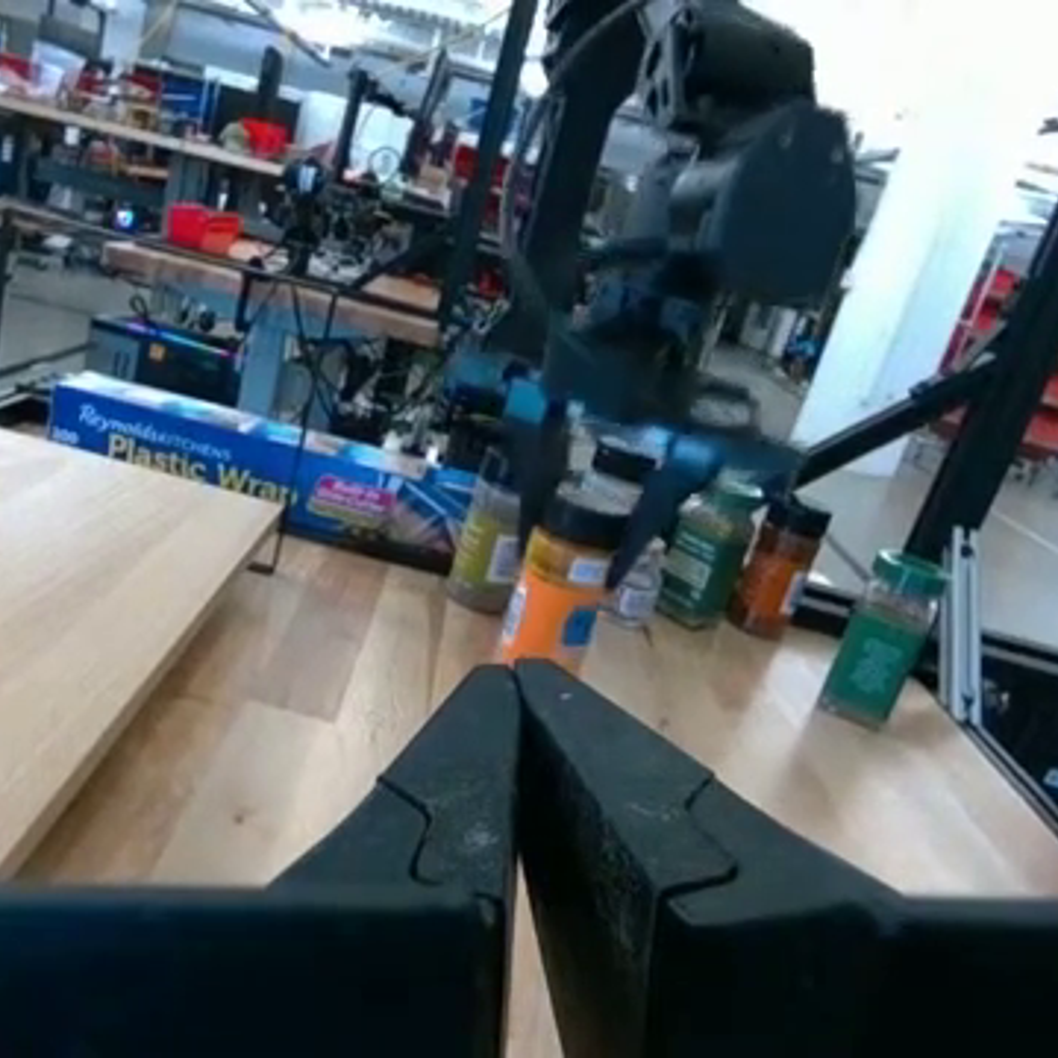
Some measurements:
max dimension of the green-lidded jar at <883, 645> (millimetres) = 104
